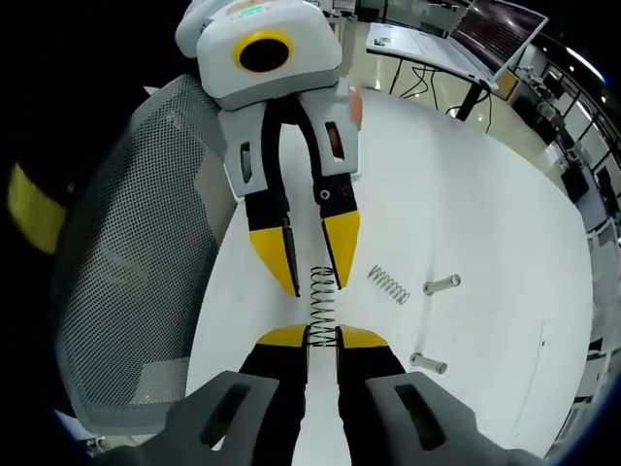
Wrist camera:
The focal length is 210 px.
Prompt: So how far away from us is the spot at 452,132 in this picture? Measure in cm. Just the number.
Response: 32.8

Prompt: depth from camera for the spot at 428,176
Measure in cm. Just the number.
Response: 27.7

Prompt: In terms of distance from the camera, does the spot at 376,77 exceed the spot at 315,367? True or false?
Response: True

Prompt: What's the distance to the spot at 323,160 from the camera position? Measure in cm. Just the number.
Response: 11.2

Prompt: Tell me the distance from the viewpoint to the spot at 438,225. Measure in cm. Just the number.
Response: 24.6

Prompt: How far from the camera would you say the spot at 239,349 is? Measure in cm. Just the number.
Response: 19.0

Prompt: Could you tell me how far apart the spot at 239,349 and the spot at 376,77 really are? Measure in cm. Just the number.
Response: 254.1

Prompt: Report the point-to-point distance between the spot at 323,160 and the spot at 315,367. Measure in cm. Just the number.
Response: 19.5

